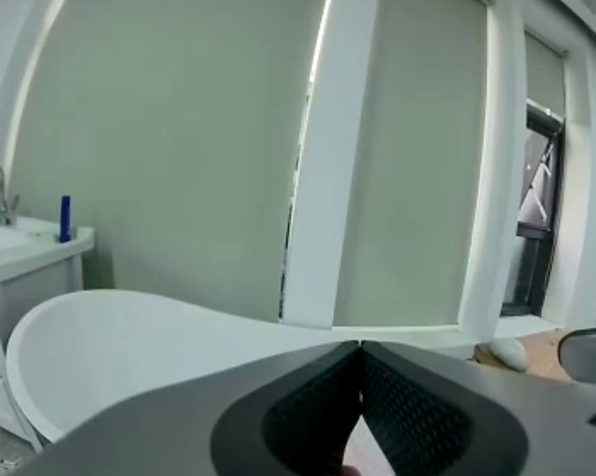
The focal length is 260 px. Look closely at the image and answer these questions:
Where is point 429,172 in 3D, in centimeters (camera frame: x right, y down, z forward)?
(65.8, -33.3, 115.7)

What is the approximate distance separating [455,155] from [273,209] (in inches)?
38.67

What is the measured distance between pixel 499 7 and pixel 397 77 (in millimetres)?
971

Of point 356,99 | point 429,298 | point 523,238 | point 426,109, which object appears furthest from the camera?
point 523,238

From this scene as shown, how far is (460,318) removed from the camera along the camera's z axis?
1.264 metres

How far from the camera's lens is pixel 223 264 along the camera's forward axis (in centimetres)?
116.5

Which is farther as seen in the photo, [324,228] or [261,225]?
[261,225]

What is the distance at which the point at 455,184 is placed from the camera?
46.13 inches

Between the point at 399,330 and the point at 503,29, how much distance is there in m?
1.892

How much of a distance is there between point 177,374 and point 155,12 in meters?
1.615

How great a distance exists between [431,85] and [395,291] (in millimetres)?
1114

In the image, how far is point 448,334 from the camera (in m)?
1.209

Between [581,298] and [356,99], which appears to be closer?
[356,99]

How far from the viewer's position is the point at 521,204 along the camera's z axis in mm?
1462

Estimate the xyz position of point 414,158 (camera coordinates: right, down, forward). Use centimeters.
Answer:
(56.6, -39.5, 114.4)

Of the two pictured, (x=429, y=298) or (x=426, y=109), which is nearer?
(x=426, y=109)

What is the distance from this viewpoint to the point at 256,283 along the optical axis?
1182 mm

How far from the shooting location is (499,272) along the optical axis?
1.050 m

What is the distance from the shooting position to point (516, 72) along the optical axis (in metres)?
0.901

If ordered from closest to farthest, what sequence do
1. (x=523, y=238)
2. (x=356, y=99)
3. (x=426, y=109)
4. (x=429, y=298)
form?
(x=356, y=99), (x=426, y=109), (x=429, y=298), (x=523, y=238)

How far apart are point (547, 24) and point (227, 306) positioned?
2.725 m

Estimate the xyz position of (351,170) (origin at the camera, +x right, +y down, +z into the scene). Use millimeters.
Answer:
(210, -272, 997)

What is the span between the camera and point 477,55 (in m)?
1.061
